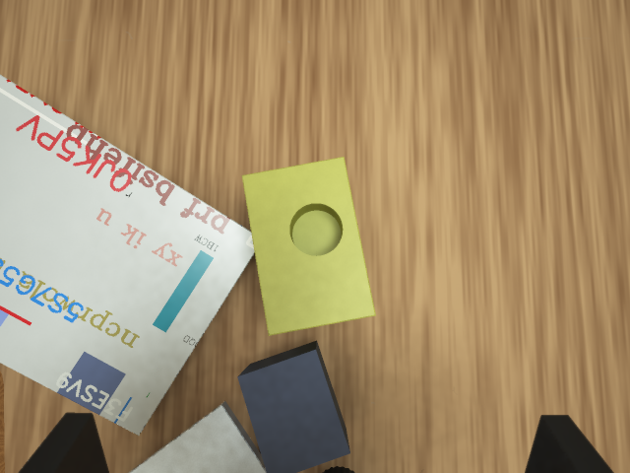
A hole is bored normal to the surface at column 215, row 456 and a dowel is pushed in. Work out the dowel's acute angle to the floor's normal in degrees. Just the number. 0
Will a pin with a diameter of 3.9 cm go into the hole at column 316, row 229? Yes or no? no
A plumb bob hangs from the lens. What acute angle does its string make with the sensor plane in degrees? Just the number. 83
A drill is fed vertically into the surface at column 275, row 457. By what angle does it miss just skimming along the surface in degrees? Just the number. 90
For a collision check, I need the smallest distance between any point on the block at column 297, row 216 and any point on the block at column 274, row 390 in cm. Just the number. 1.3
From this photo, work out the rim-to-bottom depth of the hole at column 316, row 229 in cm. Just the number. 1.7
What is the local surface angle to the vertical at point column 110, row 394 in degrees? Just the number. 78
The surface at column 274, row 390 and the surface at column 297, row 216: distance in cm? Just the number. 8.8
